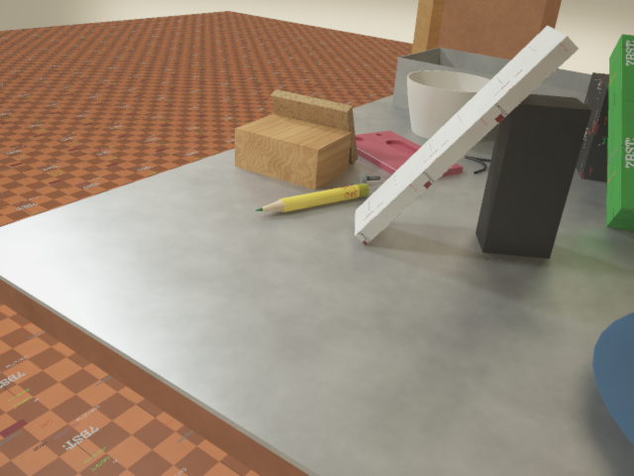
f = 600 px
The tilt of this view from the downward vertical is 63 deg.
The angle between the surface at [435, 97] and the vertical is 10 deg.
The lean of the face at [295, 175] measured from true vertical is 0 deg.
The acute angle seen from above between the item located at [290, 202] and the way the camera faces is 56 deg.
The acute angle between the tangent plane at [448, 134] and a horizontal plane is 52 deg.
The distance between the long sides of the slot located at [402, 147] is 2.7 centimeters.
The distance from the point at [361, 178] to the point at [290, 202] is 12.0 centimeters.
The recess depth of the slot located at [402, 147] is 0.5 centimeters.
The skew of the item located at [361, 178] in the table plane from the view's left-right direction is 18 deg.
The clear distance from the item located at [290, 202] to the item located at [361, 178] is 1.9 centimeters.
